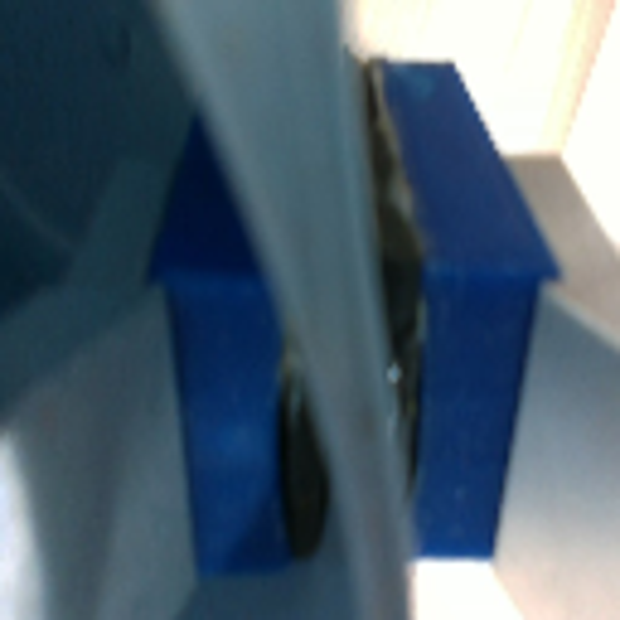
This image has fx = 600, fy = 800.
Relative to the camera, pixel (549, 128) sits at a depth of 513 millimetres.
The range from the camera to pixel (530, 104) is 508 millimetres.
In this image, the depth of pixel (525, 118) is roughly 509 millimetres.
The distance of pixel (569, 142) from pixel (491, 123) is about 70 millimetres.
In the real scene, pixel (593, 94) and pixel (530, 104) are separated by 55 millimetres, point to point.
The distance between the lens and pixel (593, 94) is 511 millimetres.
